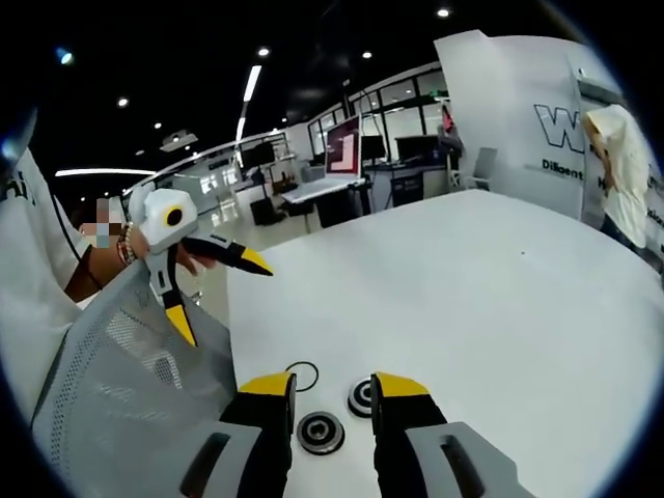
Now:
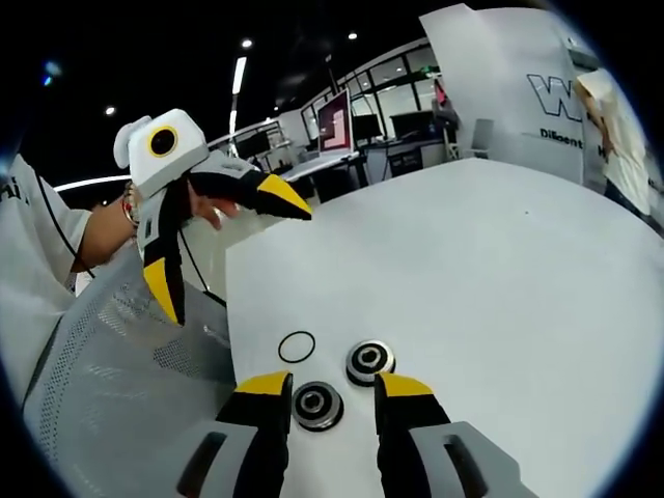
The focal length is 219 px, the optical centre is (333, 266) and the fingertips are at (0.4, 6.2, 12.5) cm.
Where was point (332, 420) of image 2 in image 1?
[334, 446]
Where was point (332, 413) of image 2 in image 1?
[335, 440]
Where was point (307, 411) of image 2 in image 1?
[312, 437]
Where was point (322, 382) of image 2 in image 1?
[325, 412]
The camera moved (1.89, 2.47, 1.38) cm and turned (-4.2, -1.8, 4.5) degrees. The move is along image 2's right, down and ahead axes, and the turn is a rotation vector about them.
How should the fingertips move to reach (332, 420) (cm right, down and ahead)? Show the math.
Match in image 1: (334, 446)
Lens distortion: too large to triangulate
Depth by eye ≈ 13.9 cm
Right of the camera ≈ -0.1 cm
Down from the camera ≈ 11.9 cm
Offset = (right, down, depth) - fingertips = (-0.1, 11.9, 13.9) - (0.4, 6.2, 12.5) = (-0.5, 5.7, 1.4) cm
Between the fingers? no
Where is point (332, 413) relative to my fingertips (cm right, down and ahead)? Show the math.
Match in image 1: (335, 440)
Lens distortion: too large to triangulate
Depth by eye ≈ 14.1 cm
Right of the camera ≈ -0.1 cm
Down from the camera ≈ 11.3 cm
Offset = (right, down, depth) - fingertips = (-0.1, 11.3, 14.1) - (0.4, 6.2, 12.5) = (-0.5, 5.1, 1.6) cm
Between the fingers? no
